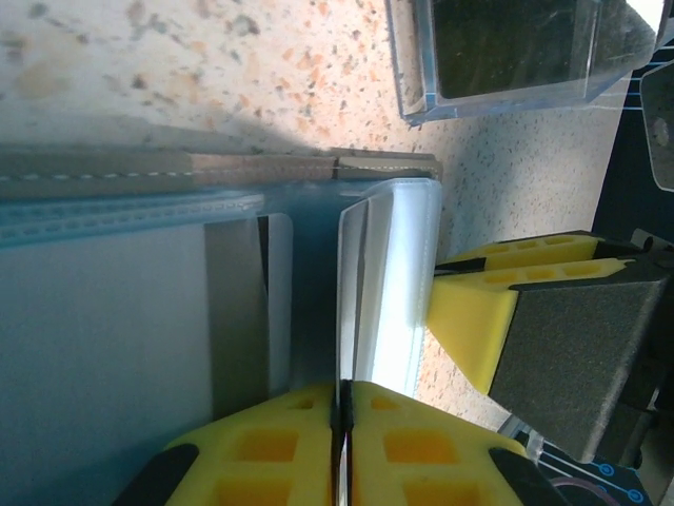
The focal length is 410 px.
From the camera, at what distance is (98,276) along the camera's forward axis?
0.06 meters

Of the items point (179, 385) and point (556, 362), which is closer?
point (179, 385)

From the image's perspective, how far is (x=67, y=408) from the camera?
0.06 metres

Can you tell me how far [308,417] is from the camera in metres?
0.07

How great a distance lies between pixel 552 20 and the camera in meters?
0.10

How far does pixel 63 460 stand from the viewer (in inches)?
2.53

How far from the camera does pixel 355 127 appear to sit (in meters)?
0.11

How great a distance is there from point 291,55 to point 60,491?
0.294 feet

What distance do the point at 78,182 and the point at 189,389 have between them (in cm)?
4.3

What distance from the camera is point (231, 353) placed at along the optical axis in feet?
0.28

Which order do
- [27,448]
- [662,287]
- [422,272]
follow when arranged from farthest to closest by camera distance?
[422,272], [662,287], [27,448]

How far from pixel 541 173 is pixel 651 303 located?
0.18m

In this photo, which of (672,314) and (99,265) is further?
(672,314)

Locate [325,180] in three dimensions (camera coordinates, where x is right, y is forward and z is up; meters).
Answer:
(-0.003, 0.103, 0.018)

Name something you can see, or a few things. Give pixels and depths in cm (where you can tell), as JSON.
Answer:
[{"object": "clear sleeves", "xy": [404, 274]}, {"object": "credit cards", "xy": [504, 43], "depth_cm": 10.7}]

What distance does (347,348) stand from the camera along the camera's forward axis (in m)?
0.11

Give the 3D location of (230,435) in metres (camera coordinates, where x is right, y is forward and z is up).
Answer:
(-0.017, 0.066, -0.030)

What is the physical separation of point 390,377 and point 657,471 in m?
0.08
